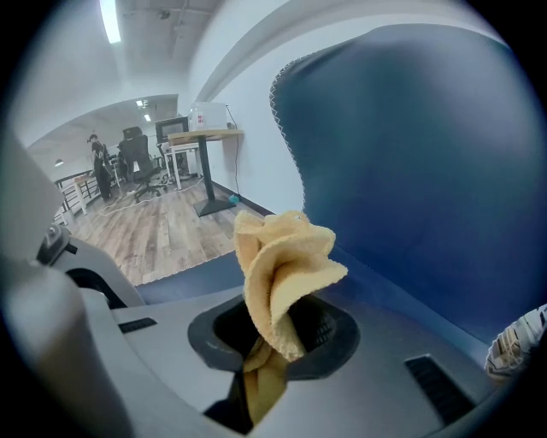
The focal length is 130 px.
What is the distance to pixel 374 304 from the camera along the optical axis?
10.0cm

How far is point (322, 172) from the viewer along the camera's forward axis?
163 millimetres

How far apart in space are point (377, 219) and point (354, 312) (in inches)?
4.04

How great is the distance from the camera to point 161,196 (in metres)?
1.66

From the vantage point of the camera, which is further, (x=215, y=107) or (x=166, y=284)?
(x=215, y=107)

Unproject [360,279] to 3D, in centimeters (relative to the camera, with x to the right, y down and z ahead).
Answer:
(9.9, 7.1, 12.9)

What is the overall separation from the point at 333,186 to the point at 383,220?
0.241 feet

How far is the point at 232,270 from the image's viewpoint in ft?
0.48

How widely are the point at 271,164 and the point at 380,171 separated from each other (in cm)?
82.6

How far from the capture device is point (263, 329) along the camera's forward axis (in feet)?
0.21

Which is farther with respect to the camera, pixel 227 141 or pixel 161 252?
pixel 227 141

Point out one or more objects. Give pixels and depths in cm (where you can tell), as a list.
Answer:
- chair [411,170]
- wooden-topped desk [201,135]: 80.3 cm
- cloth [286,265]: 8.0 cm
- standing person [99,162]

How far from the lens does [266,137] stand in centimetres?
80.1

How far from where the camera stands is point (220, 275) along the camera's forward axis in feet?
0.46

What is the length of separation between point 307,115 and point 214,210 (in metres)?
1.17

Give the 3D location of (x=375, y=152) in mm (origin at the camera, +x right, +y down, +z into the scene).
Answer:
(103, -69, 106)

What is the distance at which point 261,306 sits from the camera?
68 mm
